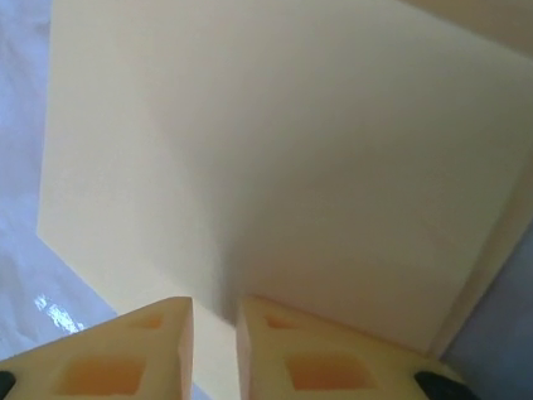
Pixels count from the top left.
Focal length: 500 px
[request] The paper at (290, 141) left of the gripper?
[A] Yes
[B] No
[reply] B
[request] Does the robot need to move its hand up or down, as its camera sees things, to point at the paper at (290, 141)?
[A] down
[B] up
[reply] B
